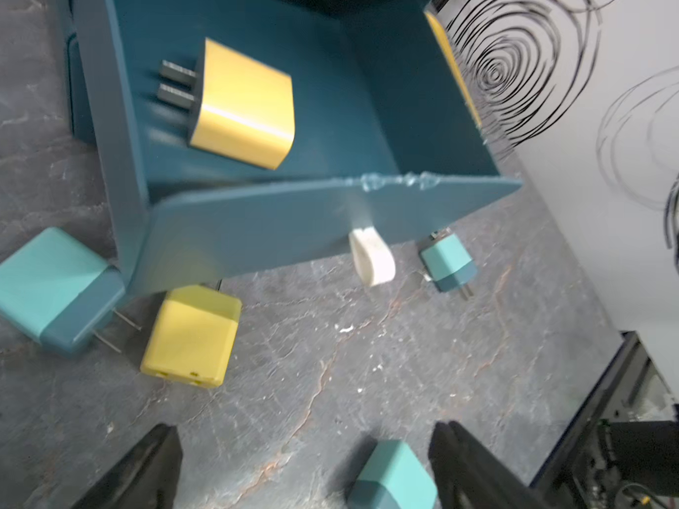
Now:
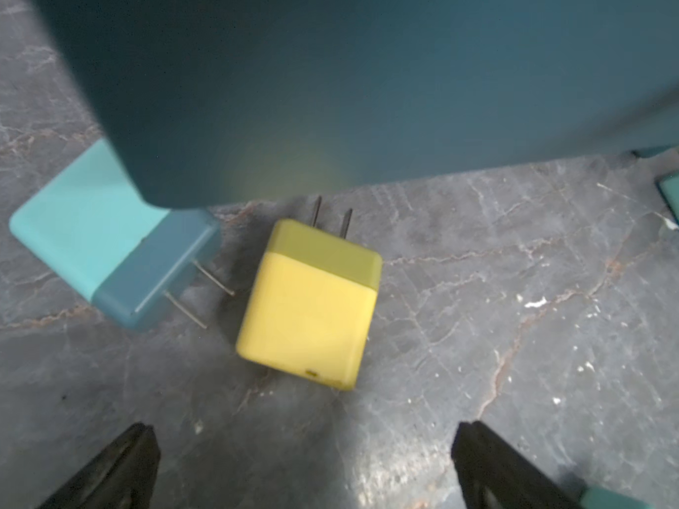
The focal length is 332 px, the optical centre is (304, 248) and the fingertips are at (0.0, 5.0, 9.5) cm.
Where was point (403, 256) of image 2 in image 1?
[260, 302]
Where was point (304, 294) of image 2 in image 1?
[189, 325]
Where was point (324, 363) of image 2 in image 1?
[202, 366]
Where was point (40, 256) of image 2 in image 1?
[0, 307]
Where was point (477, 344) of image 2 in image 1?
[309, 357]
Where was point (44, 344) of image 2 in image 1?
out of view
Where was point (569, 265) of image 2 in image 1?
[367, 304]
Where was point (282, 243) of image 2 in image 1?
[175, 294]
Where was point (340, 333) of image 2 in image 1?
[213, 348]
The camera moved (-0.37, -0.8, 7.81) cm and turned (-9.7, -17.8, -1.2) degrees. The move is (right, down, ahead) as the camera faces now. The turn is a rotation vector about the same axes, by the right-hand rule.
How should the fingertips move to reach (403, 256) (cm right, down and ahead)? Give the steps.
Same point in image 1: (260, 302)
Lens distortion: small
Corrected for the turn = (260, 302) rotated by (9.7, 17.8, 1.2) degrees = (364, 245)
Shift in x = 364 - 403 = -39 px
Pixels from centre = 364 - 304 = 60 px
Depth = (focal length * move right - pixels from centre * move ahead) / shift = (332 * (-0.37) - 60 * 7.81) / (-39) = (-122.84 - 468.6) / (-39) = -591.44 / (-39) = 15.2 cm
Right of the camera = (x - centre x) * depth / focal length = (403 - 304) * 15.2 / 332 = 4.5 cm
Down from the camera = (y - centre y) * depth / focal length = (256 - 248) * 15.2 / 332 = 0.4 cm
From the fingertips = (right, down, depth) - fingertips = (4.5, 0.4, 15.2) - (0.0, 5.0, 9.5) = (4.5, -4.6, 5.7) cm
Would the fingertips close on that exact spot? no
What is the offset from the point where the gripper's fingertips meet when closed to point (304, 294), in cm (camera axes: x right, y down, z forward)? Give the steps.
Same point in image 1: (189, 325)
Lens distortion: small, but non-square pixels can throw off triangulation
Depth by eye ≈ 10.7 cm
Right of the camera = (x - centre x) * depth / focal length = (304 - 304) * 10.7 / 332 = 0.0 cm
Down from the camera = (y - centre y) * depth / focal length = (294 - 248) * 10.7 / 332 = 1.5 cm
From the fingertips = (right, down, depth) - fingertips = (0.0, 1.5, 10.7) - (0.0, 5.0, 9.5) = (0.0, -3.5, 1.2) cm
Would the fingertips close on that exact spot? no
